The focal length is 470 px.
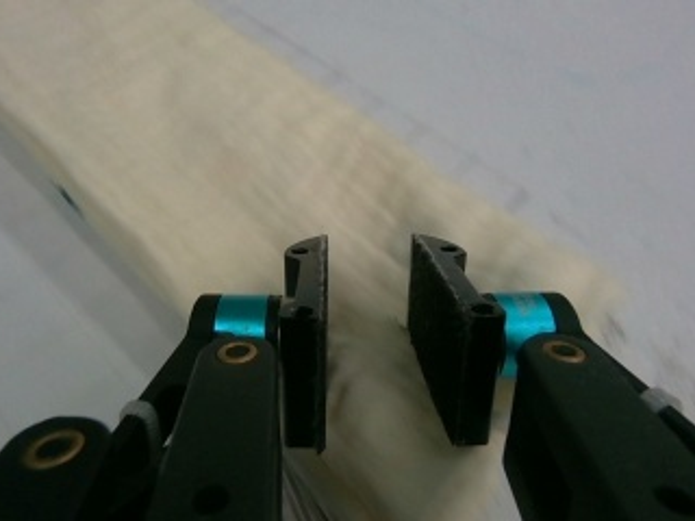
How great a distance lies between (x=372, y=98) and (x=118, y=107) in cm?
8.5

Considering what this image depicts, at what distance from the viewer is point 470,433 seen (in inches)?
3.00

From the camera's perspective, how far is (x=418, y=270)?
0.307 feet

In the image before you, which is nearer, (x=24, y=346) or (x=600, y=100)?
(x=24, y=346)

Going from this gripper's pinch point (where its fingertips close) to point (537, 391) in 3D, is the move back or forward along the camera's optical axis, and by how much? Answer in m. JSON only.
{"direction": "back", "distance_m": 0.050}

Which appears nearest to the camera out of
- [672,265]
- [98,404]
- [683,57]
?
[98,404]

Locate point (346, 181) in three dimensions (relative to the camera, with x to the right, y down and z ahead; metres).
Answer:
(0.000, -0.019, 0.113)

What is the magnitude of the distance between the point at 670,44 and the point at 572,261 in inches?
4.94

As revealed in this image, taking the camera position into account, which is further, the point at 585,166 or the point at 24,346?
the point at 585,166

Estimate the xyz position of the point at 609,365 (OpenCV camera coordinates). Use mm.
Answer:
(35, 14, 65)

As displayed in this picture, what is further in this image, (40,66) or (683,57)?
(683,57)

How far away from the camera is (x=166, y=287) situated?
4.55 inches

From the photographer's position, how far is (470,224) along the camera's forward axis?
0.398 ft

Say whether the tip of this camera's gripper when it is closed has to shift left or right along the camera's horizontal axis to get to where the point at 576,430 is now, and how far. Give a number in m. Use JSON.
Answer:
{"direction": "right", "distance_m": 0.023}

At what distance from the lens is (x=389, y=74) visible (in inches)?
6.85

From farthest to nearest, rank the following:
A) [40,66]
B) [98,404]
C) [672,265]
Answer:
[40,66] → [672,265] → [98,404]

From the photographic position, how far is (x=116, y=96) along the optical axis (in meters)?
0.154

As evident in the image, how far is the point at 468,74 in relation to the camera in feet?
0.580

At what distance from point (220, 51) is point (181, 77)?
0.79 inches

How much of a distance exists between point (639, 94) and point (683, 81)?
21 millimetres

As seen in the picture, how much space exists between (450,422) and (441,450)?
0.40 inches

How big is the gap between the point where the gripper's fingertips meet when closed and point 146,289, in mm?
55

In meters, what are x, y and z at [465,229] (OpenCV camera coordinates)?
(0.028, -0.008, 0.116)

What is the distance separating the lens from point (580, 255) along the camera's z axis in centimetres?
13.7

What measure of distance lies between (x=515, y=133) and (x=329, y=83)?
0.067 m

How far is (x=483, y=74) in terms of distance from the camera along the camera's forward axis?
0.177m

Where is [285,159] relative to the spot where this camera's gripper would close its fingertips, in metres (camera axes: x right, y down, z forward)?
(-0.018, -0.031, 0.003)
